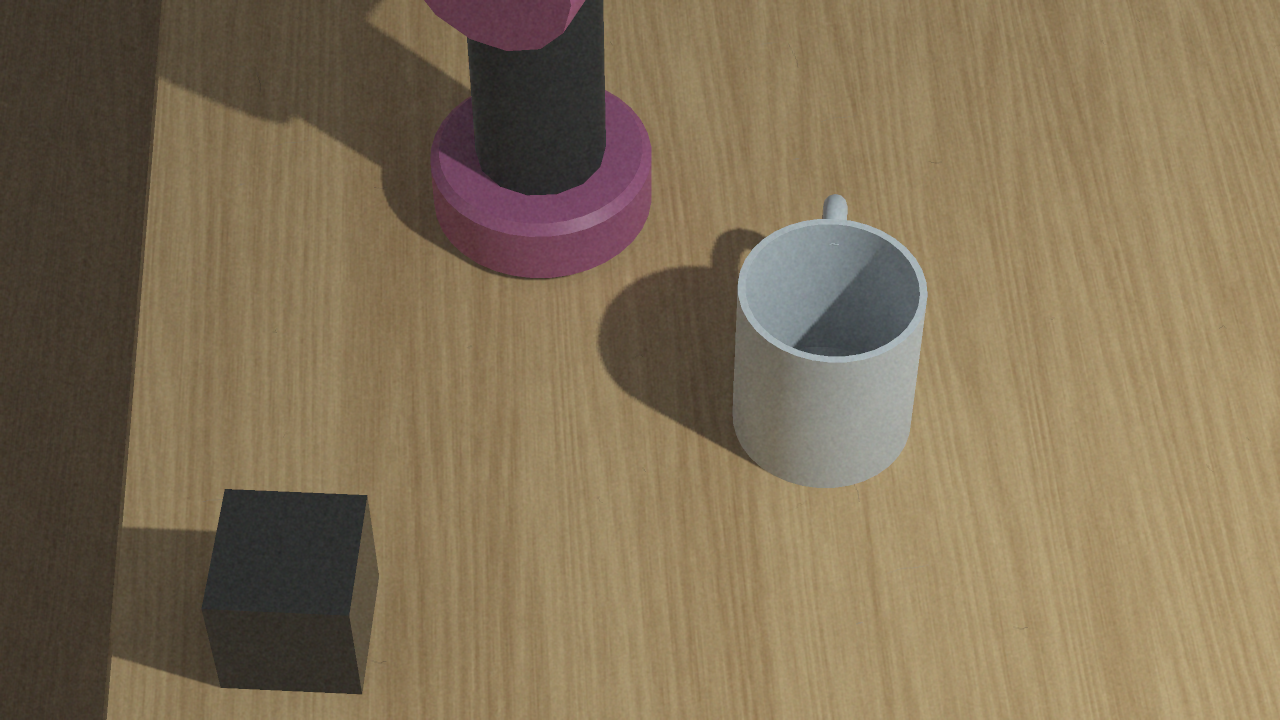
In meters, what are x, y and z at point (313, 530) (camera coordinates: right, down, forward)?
(-0.124, 0.065, 0.974)

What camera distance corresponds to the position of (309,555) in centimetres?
96.7

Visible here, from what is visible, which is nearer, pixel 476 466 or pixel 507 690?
pixel 507 690

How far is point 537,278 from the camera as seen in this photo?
3.697ft

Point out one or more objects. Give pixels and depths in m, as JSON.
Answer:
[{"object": "mug", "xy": [827, 312], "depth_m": 1.079}]

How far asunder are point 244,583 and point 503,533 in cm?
12.4

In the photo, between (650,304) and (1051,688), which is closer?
(1051,688)

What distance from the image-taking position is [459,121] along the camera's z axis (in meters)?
1.139

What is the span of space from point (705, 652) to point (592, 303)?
18.5cm

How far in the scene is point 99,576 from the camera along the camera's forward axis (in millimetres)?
1938

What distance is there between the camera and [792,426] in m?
1.027

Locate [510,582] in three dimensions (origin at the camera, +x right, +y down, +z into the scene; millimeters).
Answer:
(-52, 89, 1026)

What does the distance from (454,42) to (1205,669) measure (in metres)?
0.467

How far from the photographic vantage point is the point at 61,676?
6.174 feet

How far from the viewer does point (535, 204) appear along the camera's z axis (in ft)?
3.632

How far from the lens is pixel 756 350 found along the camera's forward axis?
1.009 meters

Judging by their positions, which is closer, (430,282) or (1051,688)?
(1051,688)

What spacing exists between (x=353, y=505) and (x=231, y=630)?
0.066 meters
